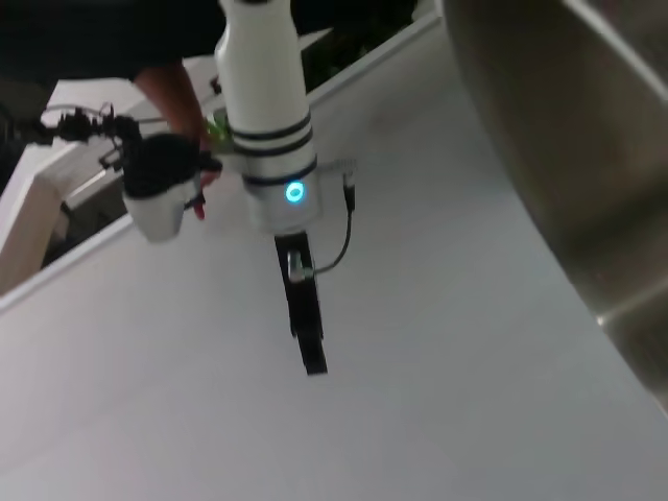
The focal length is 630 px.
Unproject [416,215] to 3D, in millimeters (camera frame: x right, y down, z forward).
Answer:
(110, -46, 777)

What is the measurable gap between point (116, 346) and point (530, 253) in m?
0.544

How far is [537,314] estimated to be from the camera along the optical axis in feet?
2.118

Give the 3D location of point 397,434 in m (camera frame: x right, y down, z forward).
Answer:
(0.069, 0.180, 0.633)

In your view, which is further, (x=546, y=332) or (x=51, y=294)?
(x=51, y=294)

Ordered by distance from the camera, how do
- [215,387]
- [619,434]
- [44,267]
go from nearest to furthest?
[619,434] < [215,387] < [44,267]

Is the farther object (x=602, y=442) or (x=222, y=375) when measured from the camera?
(x=222, y=375)

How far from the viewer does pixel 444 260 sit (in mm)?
725

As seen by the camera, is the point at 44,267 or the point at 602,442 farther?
the point at 44,267

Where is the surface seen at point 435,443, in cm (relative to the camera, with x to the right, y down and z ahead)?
(10.4, 18.2, 61.3)

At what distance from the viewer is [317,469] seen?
2.121 feet

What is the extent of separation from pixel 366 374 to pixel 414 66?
0.479 m

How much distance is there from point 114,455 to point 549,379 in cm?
50.0

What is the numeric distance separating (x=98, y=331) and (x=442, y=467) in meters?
0.521

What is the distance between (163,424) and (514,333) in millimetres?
415

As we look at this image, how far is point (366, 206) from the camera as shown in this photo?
2.682 ft

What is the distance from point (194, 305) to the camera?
0.841m

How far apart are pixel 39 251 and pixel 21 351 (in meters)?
0.223

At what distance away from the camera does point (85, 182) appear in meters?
1.130

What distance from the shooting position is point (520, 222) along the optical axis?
28.06 inches

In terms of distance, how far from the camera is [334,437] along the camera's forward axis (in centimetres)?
65.8

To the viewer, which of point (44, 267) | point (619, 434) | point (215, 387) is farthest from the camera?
point (44, 267)

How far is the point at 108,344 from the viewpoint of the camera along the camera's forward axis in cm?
86.5
